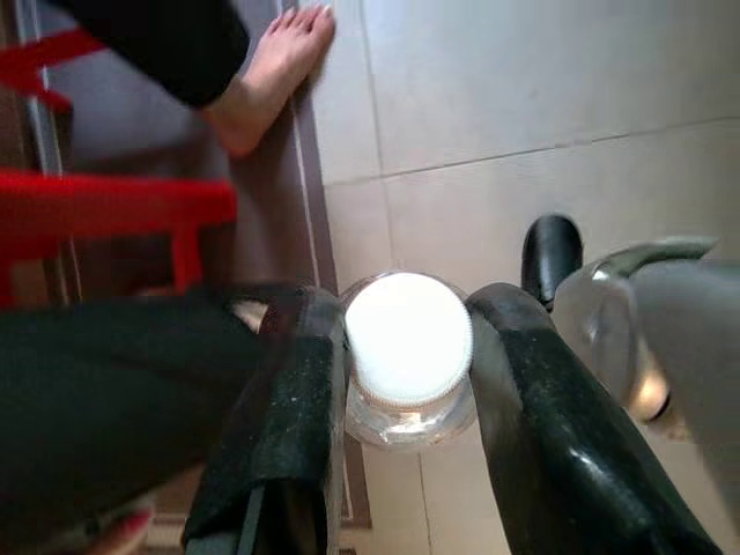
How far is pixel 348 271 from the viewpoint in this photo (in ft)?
2.237

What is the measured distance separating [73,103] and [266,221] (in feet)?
1.365

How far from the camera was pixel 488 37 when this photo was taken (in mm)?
621

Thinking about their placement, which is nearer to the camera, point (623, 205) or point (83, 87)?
point (623, 205)

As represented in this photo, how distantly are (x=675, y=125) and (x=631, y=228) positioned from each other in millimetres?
134

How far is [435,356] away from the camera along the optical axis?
90mm

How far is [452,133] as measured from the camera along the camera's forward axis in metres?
0.638

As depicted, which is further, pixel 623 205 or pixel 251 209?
pixel 251 209

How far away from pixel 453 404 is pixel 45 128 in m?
0.971

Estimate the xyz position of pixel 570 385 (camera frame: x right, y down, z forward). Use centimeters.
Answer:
(2.6, 1.5, 6.3)

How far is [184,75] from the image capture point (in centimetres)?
48.6

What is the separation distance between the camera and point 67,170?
2.652 ft

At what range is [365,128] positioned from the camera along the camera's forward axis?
66.5cm

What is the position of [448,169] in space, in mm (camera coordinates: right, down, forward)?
(96, -142, 642)

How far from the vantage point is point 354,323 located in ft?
0.312

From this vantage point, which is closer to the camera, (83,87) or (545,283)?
(545,283)

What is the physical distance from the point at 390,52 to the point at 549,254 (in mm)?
349

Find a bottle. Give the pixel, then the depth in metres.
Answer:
[409,353], 0.090 metres
